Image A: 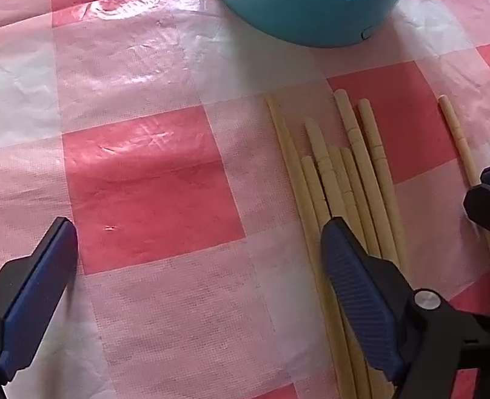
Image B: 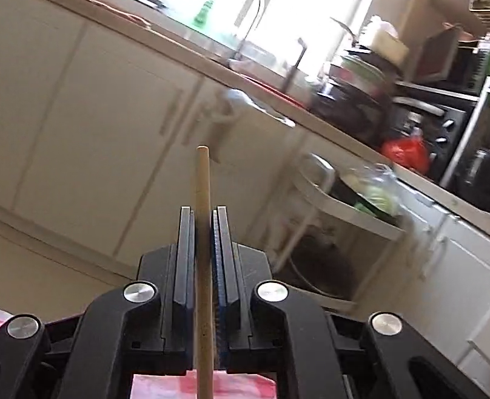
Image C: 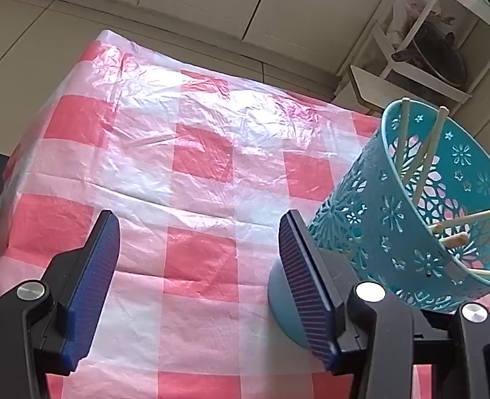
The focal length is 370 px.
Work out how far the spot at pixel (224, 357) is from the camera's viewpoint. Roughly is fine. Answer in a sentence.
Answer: Along the camera's viewing axis, the spot at pixel (224, 357) is 24 centimeters out.
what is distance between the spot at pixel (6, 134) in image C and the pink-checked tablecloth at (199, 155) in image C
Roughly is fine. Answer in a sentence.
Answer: The pink-checked tablecloth at (199, 155) in image C lies at a distance from the spot at pixel (6, 134) in image C of about 64 centimeters.
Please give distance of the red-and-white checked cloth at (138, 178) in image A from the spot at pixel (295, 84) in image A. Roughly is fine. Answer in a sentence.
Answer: The distance separating the red-and-white checked cloth at (138, 178) in image A and the spot at pixel (295, 84) in image A is roughly 8 centimeters.
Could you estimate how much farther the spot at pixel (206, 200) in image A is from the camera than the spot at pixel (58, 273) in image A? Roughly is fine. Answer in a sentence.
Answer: The depth of the spot at pixel (206, 200) in image A exceeds that of the spot at pixel (58, 273) in image A by 3 centimeters.
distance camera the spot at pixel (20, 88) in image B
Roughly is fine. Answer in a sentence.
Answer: The distance from the camera to the spot at pixel (20, 88) in image B is 91 centimeters.
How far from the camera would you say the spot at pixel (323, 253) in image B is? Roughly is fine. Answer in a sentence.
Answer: By my estimate, the spot at pixel (323, 253) in image B is 121 centimeters from the camera.
